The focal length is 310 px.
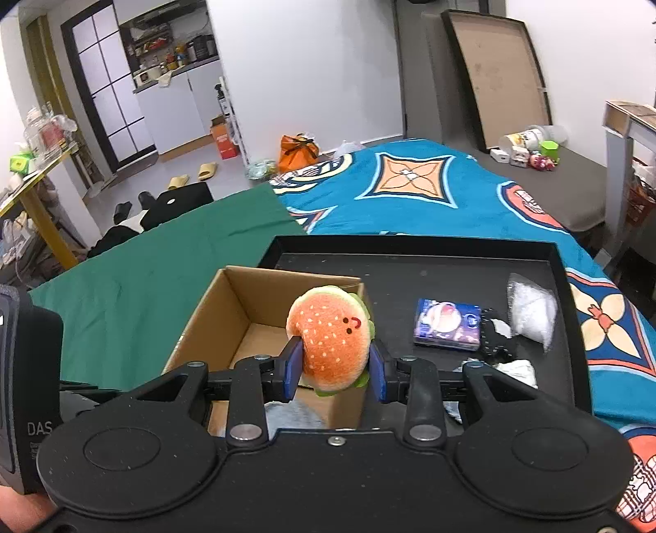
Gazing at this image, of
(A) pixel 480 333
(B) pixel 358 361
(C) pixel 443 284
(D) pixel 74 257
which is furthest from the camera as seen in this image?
(D) pixel 74 257

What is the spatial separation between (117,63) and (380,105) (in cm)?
237.6

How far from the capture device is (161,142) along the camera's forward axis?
6.648ft

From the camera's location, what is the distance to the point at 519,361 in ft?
0.764

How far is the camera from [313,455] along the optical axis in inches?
2.00

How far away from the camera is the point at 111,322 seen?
0.399m

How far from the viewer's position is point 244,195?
1.907 ft

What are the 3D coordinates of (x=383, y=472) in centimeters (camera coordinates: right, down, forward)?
(0.9, 3.6, 4.6)

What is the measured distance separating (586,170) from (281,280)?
757 mm

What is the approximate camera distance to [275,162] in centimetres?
133.1

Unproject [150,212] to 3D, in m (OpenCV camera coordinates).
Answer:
(-0.746, -0.233, 1.057)

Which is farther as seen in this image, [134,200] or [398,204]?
[134,200]

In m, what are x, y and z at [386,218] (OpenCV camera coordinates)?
(0.077, -0.079, 0.454)

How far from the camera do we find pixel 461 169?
509 mm

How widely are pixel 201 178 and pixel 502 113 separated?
1.594 meters

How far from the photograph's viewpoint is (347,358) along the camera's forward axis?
120mm

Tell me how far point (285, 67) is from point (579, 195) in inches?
49.05

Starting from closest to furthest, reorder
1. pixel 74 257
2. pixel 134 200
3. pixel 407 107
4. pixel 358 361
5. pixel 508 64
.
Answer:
pixel 358 361, pixel 508 64, pixel 74 257, pixel 407 107, pixel 134 200

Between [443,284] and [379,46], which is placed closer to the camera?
[443,284]

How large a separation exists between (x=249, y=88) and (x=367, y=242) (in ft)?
3.895

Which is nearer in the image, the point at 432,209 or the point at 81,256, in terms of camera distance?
the point at 432,209

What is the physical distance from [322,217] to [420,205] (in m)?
0.158

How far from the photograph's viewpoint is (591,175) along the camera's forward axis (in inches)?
20.31
